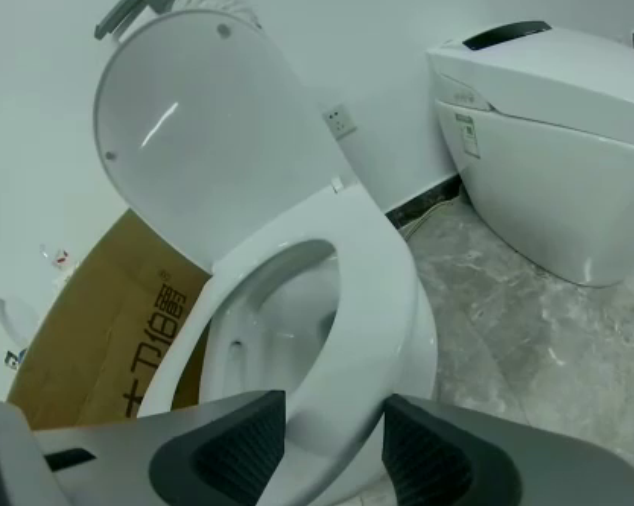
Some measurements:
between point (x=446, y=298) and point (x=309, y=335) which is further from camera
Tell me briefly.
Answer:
Between point (x=446, y=298) and point (x=309, y=335), the more distant from the lens is point (x=446, y=298).
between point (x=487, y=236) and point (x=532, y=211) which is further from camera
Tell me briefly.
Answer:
Between point (x=487, y=236) and point (x=532, y=211), the more distant from the lens is point (x=487, y=236).
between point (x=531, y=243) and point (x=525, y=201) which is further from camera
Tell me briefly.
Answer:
Between point (x=531, y=243) and point (x=525, y=201), the more distant from the lens is point (x=531, y=243).
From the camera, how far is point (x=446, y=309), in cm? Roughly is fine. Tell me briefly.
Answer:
The depth of point (x=446, y=309) is 56 centimeters.
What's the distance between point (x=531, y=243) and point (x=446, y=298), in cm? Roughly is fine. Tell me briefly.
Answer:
The vector from point (x=531, y=243) to point (x=446, y=298) has a length of 27 centimeters.
